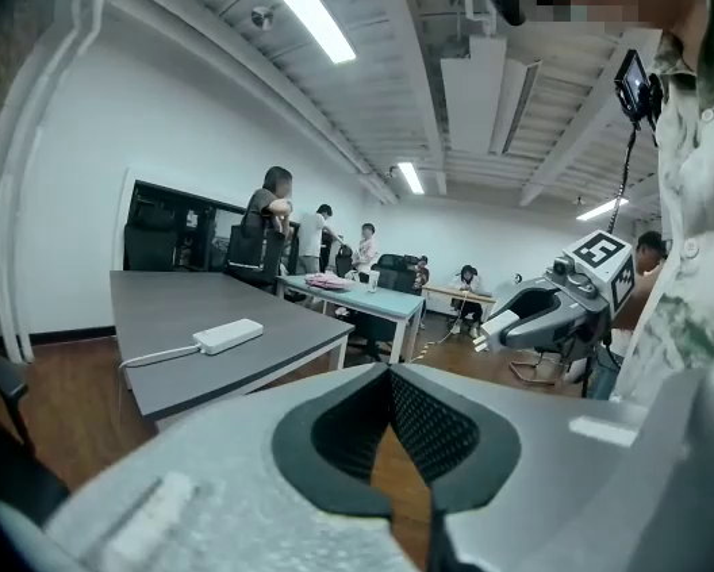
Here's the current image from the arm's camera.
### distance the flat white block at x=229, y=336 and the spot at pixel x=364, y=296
Best guess: 1.08 meters.

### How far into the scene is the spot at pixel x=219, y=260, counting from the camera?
Maybe 2.17 meters.

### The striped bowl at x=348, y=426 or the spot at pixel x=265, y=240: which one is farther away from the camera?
I can't see the striped bowl here.

